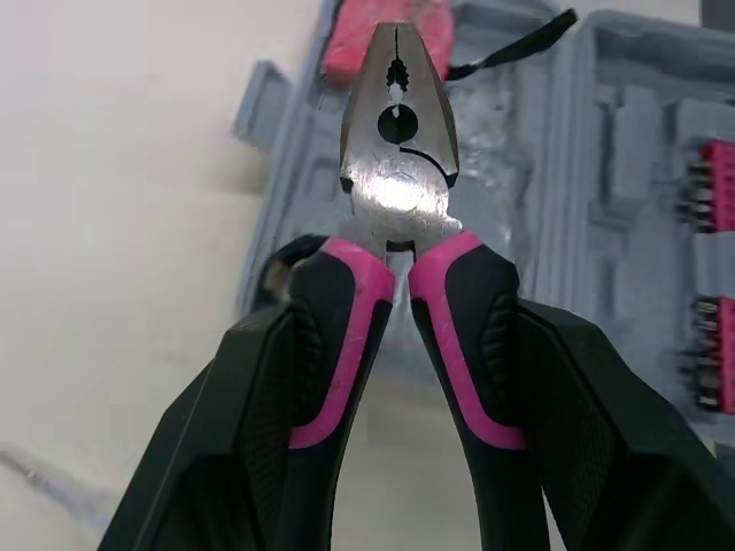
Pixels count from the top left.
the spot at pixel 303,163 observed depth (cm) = 20.7
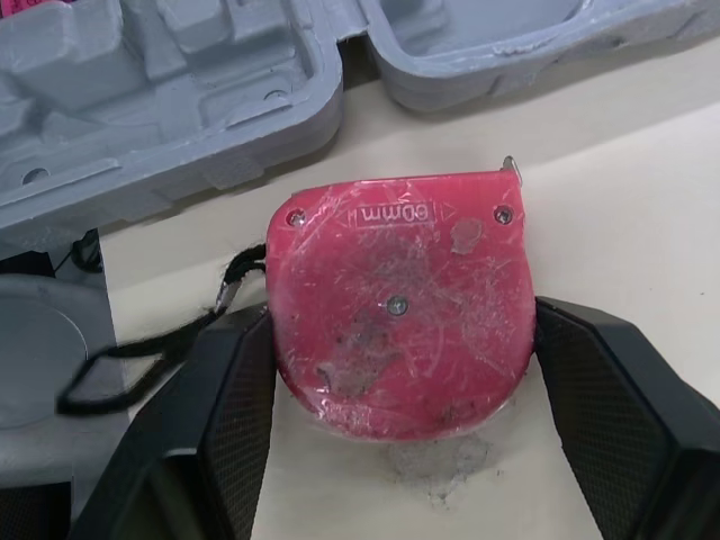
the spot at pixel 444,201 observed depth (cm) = 9.7
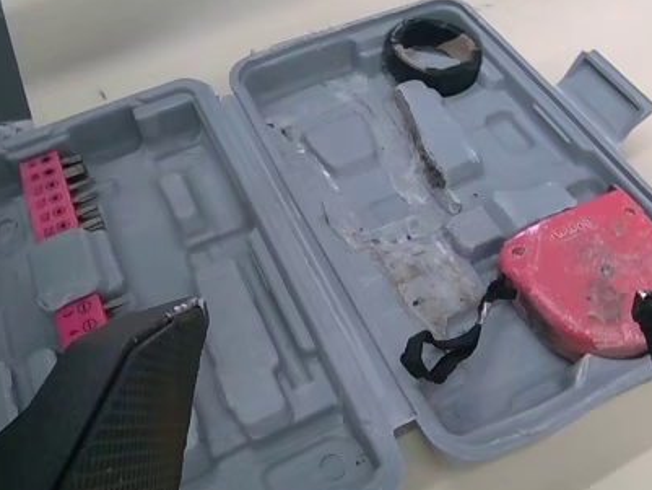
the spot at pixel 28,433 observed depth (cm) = 6.4
